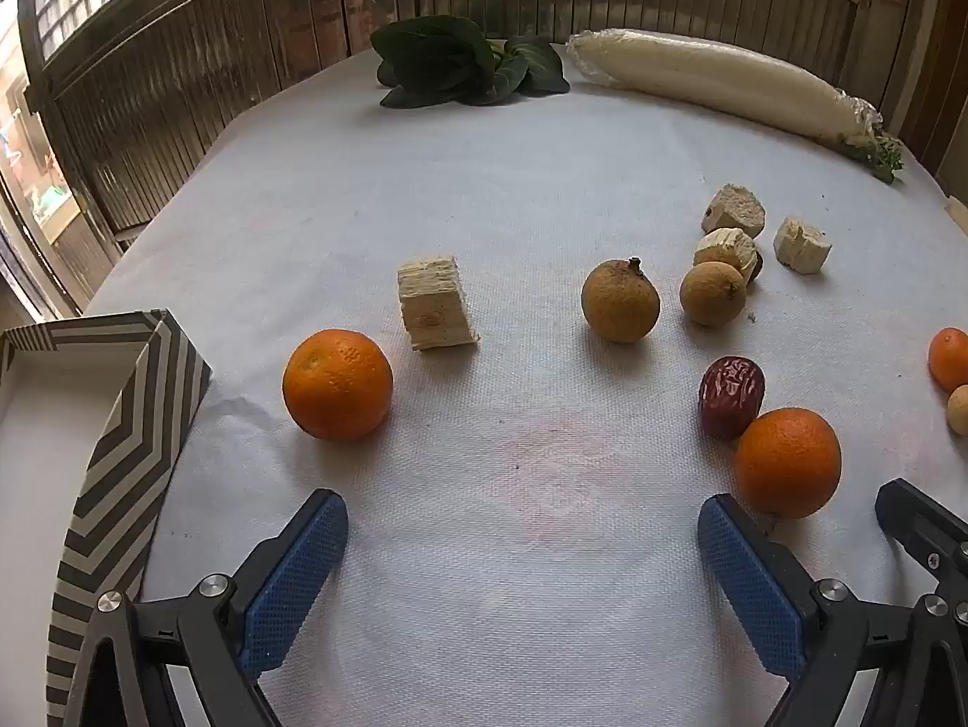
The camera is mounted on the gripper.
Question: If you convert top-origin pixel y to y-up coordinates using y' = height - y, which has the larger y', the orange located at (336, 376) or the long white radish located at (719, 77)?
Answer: the long white radish

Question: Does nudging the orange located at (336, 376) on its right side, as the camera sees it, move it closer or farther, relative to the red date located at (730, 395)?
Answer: farther

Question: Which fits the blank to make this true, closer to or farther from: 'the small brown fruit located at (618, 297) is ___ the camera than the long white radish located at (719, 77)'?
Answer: closer to

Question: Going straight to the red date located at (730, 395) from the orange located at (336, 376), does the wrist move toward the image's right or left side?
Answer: right

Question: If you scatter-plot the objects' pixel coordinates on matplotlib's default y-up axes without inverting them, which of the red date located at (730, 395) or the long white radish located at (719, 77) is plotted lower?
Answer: the long white radish

